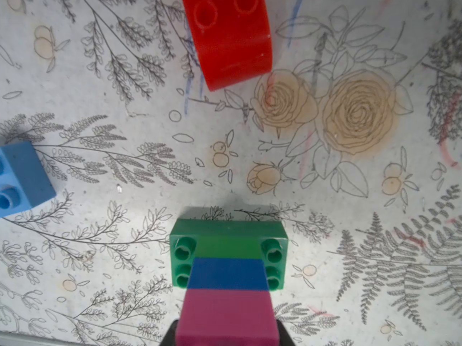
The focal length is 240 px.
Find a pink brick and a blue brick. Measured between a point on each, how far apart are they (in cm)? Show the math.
Pink brick: pixel (226, 312), depth: about 7.7 cm
Blue brick: pixel (226, 275), depth: about 9.4 cm
Difference across the image: about 0.6 cm
Depth difference = 9.4 - 7.7 = 1.7 cm
Distance = sqrt(difference across the image^2 + depth difference^2) = sqrt(0.6^2 + 1.7^2) = 1.8 cm
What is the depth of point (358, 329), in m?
0.169
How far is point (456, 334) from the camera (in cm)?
16.9
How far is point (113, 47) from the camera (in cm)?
11.8
